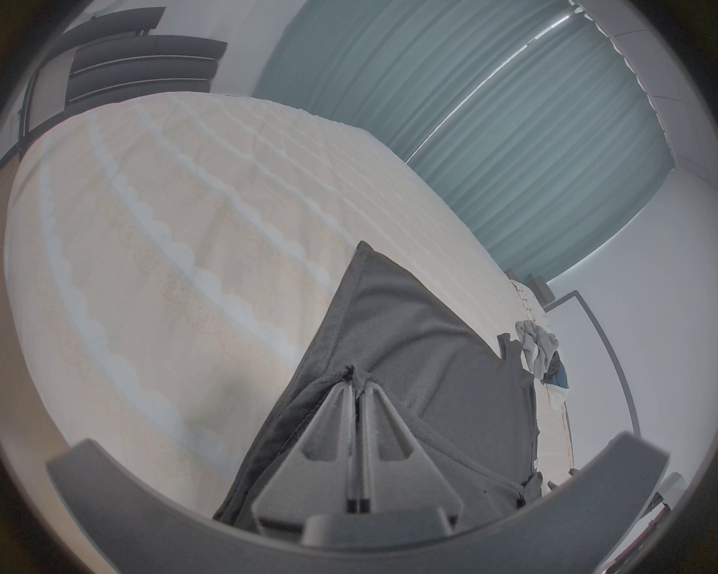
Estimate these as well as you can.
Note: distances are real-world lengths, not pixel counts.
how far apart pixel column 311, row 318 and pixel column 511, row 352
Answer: 0.49 m
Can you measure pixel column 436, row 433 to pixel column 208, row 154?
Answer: 0.39 m
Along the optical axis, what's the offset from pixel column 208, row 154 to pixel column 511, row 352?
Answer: 0.22 m
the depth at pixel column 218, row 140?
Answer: 0.19 m
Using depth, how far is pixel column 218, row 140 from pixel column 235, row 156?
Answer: 0.05 m
